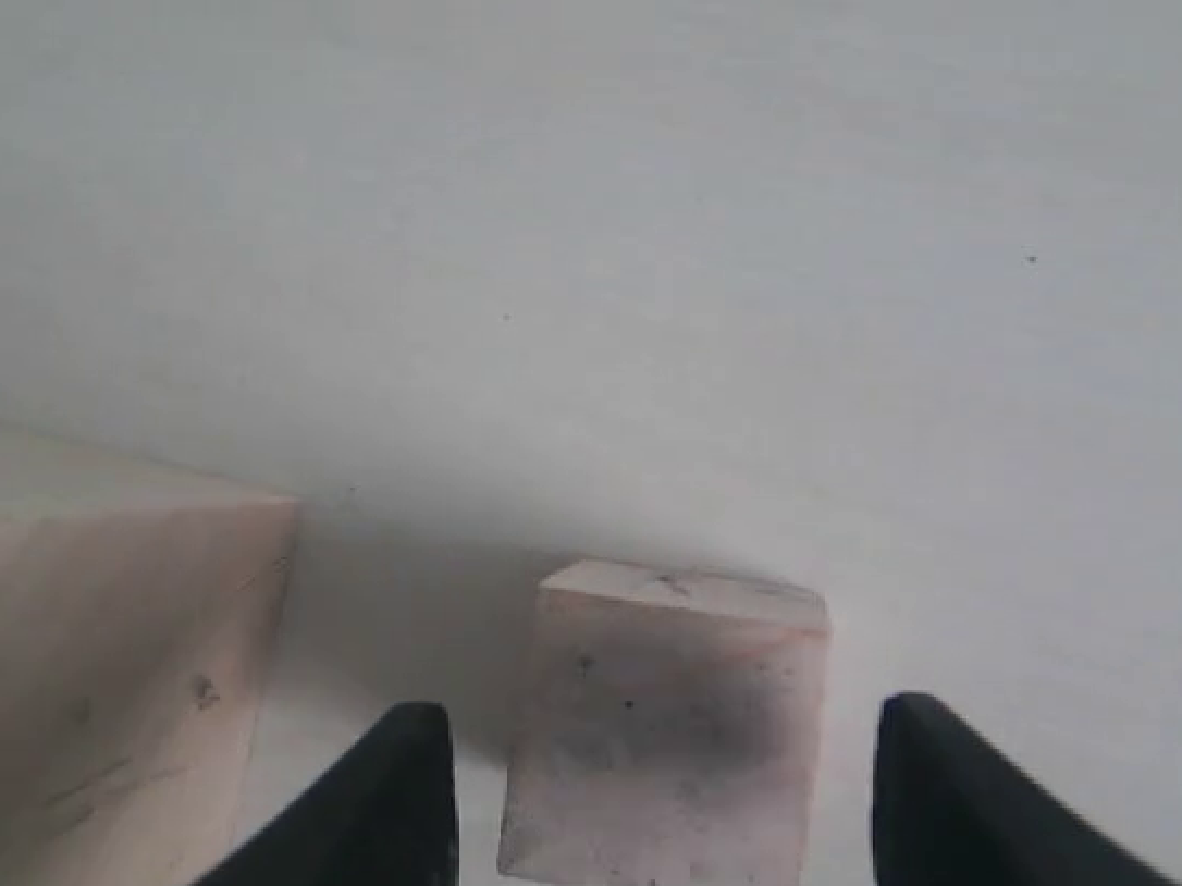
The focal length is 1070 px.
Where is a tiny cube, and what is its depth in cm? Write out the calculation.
Pixel: (660, 752)
Opposite edges: (519, 713), (816, 757)
Size in pixels = sqrt((816 - 519)**2 + (757 - 713)**2) = 300 px
Real size ~ 4.0 cm
Distance from the camera = focal length * real size / size in pixels = 1070 * 4.0 / 300 = 14.3 cm
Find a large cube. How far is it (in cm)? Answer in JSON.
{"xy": [90, 697], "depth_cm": 14.7}
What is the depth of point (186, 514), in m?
0.159
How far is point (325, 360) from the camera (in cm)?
19.0
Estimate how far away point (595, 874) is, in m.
0.143
